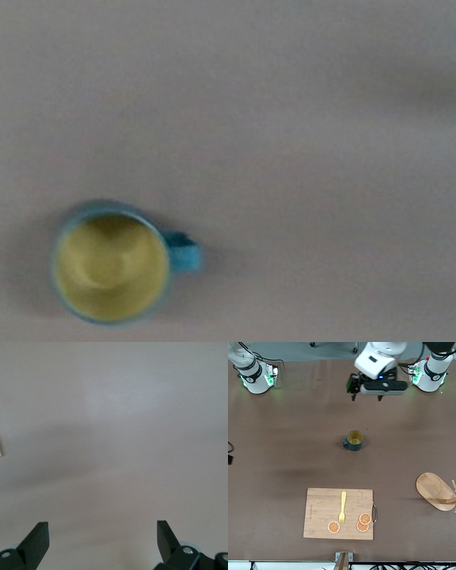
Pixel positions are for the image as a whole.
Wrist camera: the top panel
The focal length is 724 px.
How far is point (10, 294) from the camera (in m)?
0.585
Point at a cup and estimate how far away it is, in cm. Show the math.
Position in the image: (114, 264)
Edge pixels: (56, 238), (164, 292)
Apparent size = √((164 - 56)² + (292 - 238)²) = 121 px
Physical size ≈ 9.5 cm
Distance from the camera = focal length · physical size / apparent size = 724 · 9.5 / 121 = 56.8 cm
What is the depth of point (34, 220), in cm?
58.0
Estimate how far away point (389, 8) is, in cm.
60.3
